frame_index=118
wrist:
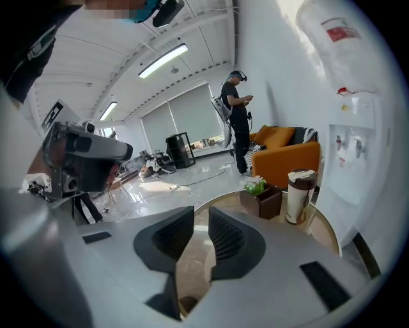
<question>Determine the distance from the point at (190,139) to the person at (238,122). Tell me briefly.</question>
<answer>It's about 8.2 feet.</answer>
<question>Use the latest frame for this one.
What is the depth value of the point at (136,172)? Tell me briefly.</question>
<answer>It's about 13.1 feet away.</answer>
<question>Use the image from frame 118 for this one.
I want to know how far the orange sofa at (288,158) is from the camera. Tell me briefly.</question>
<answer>Roughly 2.2 feet.</answer>
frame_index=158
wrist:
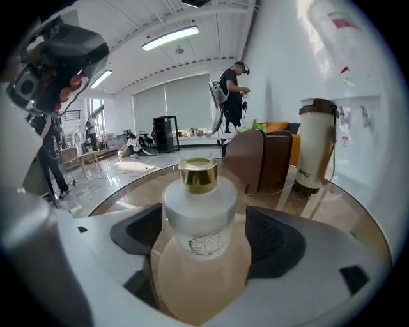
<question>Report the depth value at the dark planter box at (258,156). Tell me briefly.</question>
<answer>Depth: 0.5 feet.</answer>
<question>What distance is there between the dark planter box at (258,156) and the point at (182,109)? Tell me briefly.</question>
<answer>Somewhere around 11.6 feet.</answer>
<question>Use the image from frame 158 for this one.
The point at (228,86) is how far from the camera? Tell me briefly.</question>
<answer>About 3.6 feet from the camera.</answer>
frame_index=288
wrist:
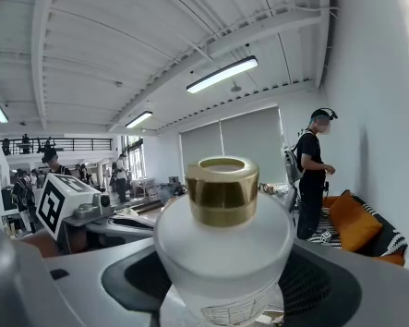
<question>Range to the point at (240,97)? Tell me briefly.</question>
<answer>It's 10.9 feet away.</answer>
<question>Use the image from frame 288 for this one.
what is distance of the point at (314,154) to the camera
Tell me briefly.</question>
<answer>The point at (314,154) sits about 3.6 feet away.</answer>
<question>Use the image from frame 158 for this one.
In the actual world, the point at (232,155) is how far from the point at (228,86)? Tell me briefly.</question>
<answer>Just about 4.3 feet.</answer>
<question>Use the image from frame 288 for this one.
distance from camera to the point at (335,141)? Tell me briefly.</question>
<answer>The point at (335,141) sits about 6.3 feet away.</answer>
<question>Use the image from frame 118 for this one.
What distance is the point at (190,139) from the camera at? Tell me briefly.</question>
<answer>11.8 feet or so.</answer>
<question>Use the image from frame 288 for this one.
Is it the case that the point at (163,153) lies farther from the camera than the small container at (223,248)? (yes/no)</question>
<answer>yes</answer>
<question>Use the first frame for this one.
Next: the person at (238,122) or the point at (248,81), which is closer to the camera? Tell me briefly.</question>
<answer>It looks like the person at (238,122) is nearer.</answer>
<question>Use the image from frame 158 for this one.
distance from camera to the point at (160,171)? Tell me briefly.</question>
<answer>Approximately 1.0 feet.</answer>
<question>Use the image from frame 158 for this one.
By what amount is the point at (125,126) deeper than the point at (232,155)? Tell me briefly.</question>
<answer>The point at (125,126) sits 10.6 feet further back.</answer>
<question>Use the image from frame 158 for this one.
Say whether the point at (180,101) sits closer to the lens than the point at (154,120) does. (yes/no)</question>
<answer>no</answer>
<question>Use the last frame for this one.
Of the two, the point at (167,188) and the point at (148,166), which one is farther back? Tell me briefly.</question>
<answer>The point at (148,166) is further.</answer>
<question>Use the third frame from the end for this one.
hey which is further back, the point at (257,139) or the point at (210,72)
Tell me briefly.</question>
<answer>It would be the point at (210,72).</answer>
